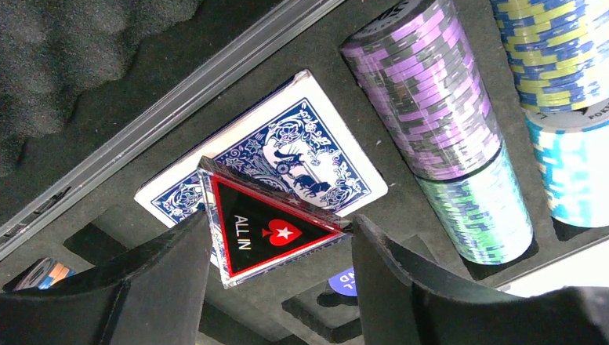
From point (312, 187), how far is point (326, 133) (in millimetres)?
26

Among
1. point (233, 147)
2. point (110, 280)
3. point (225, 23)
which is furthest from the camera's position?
point (233, 147)

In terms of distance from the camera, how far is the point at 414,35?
0.105m

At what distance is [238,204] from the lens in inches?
5.38

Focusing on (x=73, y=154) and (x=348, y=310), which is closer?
(x=73, y=154)

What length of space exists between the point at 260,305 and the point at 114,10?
0.533 feet

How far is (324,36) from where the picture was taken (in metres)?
0.118

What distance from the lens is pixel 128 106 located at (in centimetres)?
12.0

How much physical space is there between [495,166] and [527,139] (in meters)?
0.028

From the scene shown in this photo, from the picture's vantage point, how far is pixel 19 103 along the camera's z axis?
11.1cm

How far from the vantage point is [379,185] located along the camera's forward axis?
15.0cm

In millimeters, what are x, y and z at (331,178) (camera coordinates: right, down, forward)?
(11, 3, 144)

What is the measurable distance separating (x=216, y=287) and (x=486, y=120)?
174 mm

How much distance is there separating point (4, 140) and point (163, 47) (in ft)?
0.237

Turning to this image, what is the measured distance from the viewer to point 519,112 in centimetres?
14.5

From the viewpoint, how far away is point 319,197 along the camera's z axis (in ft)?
0.488

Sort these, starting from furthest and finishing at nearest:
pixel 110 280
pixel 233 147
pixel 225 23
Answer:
1. pixel 233 147
2. pixel 225 23
3. pixel 110 280

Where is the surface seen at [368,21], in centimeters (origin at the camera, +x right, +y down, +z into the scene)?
(2.2, -5.1, 11.8)

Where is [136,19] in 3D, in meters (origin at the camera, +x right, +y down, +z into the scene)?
(-0.053, -0.048, 0.105)

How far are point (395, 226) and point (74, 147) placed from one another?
0.484 ft

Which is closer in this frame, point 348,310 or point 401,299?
point 401,299

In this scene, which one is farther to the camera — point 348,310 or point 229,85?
point 348,310

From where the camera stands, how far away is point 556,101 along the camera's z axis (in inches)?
5.16
